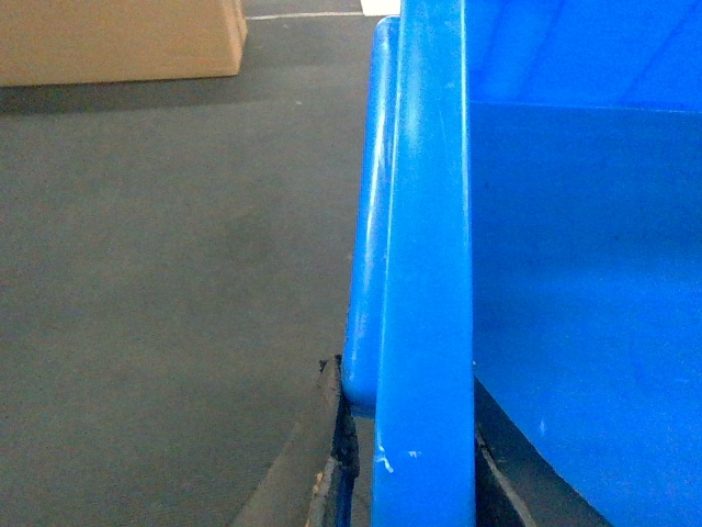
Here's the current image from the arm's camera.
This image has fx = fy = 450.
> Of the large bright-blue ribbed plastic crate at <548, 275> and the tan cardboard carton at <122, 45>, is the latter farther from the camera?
Yes.
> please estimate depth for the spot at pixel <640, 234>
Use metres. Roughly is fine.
0.26 metres.
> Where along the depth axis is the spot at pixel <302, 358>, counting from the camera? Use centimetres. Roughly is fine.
42 centimetres.
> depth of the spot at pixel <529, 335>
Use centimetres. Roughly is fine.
24 centimetres.
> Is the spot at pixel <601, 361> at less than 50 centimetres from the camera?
Yes.
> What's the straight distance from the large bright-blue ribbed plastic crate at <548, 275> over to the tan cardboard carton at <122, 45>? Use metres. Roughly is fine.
0.76 metres.
